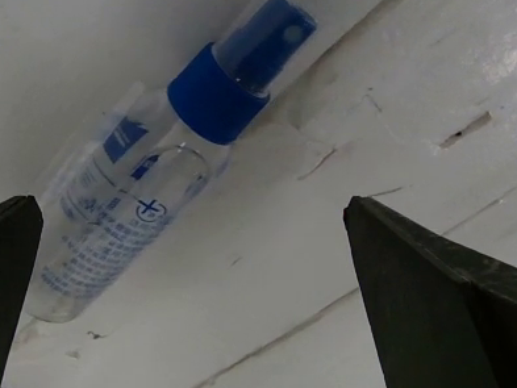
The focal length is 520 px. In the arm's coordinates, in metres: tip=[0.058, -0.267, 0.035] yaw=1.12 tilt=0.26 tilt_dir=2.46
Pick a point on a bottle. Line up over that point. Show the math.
Bottle: pixel (117, 196)
Where the gripper would land: (190, 160)
Gap right in the picture ≈ -0.021 m
Gap up in the picture ≈ 0.006 m (measured in the arm's xy plane; from this camera angle, the point appears below the landing spot)
Picture right, in the arm's axes = (cos(yaw), sin(yaw)) = (cos(1.12), sin(1.12)) = (0.436, 0.900)
Picture up, in the arm's axes = (-sin(yaw), cos(yaw)) = (-0.900, 0.436)
Move = gap right · picture right + gap up · picture up = -0.021 · (0.436, 0.900) + 0.006 · (-0.900, 0.436) = (-0.015, -0.016) m
Goal = tip + move = (0.058, -0.267) + (-0.015, -0.016) = (0.043, -0.283) m
Distance to move = √((-0.015)² + (-0.016)²) = 0.022 m
Lined up before the move (within 0.02 m)? 0.022 ≥ 0.02, so no
